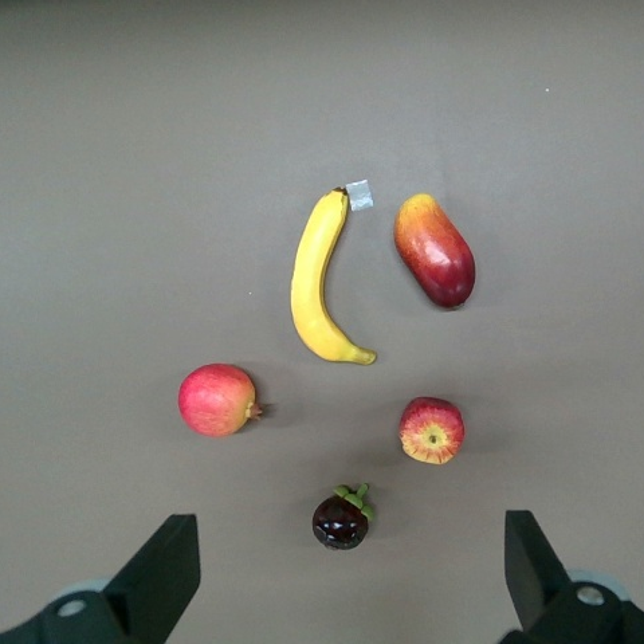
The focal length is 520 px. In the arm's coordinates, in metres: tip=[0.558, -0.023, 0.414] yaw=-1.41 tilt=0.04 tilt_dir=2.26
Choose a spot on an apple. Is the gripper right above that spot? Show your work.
Apple: at (431, 430)
Going straight down, the gripper lands at: (392, 342)
Offset right in the picture: about 0.038 m
Offset up in the picture: about -0.081 m
Picture right, in the arm's axes = (cos(yaw), sin(yaw)) = (cos(-1.41), sin(-1.41)) = (0.160, -0.987)
Picture up, in the arm's axes = (-sin(yaw), cos(yaw)) = (0.987, 0.160)
Move = offset right * picture right + offset up * picture up = 0.038 * (0.160, -0.987) + (-0.081) * (0.987, 0.160) = (-0.074, -0.050) m
Goal = tip + move = (0.558, -0.023) + (-0.074, -0.050) = (0.484, -0.073) m
Distance to move = sqrt((-0.074)^2 + (-0.050)^2) = 0.089 m
Lined up (within 0.02 m)? 0.089 >= 0.02, so no
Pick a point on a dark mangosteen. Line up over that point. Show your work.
Dark mangosteen: at (341, 521)
Going straight down, the gripper lands at: (392, 342)
Offset right in the picture: about -0.057 m
Offset up in the picture: about -0.183 m
Picture right, in the arm's axes = (cos(yaw), sin(yaw)) = (cos(-1.41), sin(-1.41)) = (0.160, -0.987)
Picture up, in the arm's axes = (-sin(yaw), cos(yaw)) = (0.987, 0.160)
Move = offset right * picture right + offset up * picture up = -0.057 * (0.160, -0.987) + (-0.183) * (0.987, 0.160) = (-0.190, 0.027) m
Goal = tip + move = (0.558, -0.023) + (-0.190, 0.027) = (0.368, 0.004) m
Distance to move = sqrt((-0.190)^2 + 0.027^2) = 0.192 m
Lined up before the move (within 0.02 m)? 0.192 >= 0.02, so no
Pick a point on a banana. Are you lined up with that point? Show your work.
Banana: at (314, 275)
Going straight down, the gripper lands at: (392, 342)
Offset right in the picture: about -0.079 m
Offset up in the picture: about 0.077 m
Picture right, in the arm's axes = (cos(yaw), sin(yaw)) = (cos(-1.41), sin(-1.41)) = (0.160, -0.987)
Picture up, in the arm's axes = (-sin(yaw), cos(yaw)) = (0.987, 0.160)
Move = offset right * picture right + offset up * picture up = -0.079 * (0.160, -0.987) + 0.077 * (0.987, 0.160) = (0.063, 0.090) m
Goal = tip + move = (0.558, -0.023) + (0.063, 0.090) = (0.621, 0.067) m
Distance to move = sqrt(0.063^2 + 0.090^2) = 0.110 m
Lined up (within 0.02 m)? 0.110 >= 0.02, so no
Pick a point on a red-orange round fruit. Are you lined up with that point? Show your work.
Red-orange round fruit: at (219, 397)
Going straight down, the gripper lands at: (392, 342)
Offset right in the picture: about -0.177 m
Offset up in the picture: about -0.045 m
Picture right, in the arm's axes = (cos(yaw), sin(yaw)) = (cos(-1.41), sin(-1.41)) = (0.160, -0.987)
Picture up, in the arm's axes = (-sin(yaw), cos(yaw)) = (0.987, 0.160)
Move = offset right * picture right + offset up * picture up = -0.177 * (0.160, -0.987) + (-0.045) * (0.987, 0.160) = (-0.073, 0.167) m
Goal = tip + move = (0.558, -0.023) + (-0.073, 0.167) = (0.485, 0.144) m
Distance to move = sqrt((-0.073)^2 + 0.167^2) = 0.182 m
Lined up (within 0.02 m)? 0.182 >= 0.02, so no
